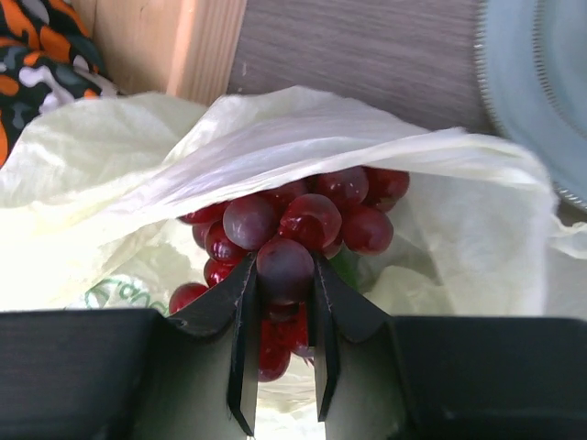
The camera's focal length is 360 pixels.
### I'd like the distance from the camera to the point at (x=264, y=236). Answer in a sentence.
The depth of the point at (x=264, y=236) is 12.9 cm.

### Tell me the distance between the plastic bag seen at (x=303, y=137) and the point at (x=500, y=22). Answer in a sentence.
distance from the plastic bag seen at (x=303, y=137) to the point at (x=500, y=22) is roughly 14.1 cm

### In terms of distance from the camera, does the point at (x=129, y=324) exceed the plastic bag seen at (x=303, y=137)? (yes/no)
no

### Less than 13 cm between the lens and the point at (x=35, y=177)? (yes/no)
no

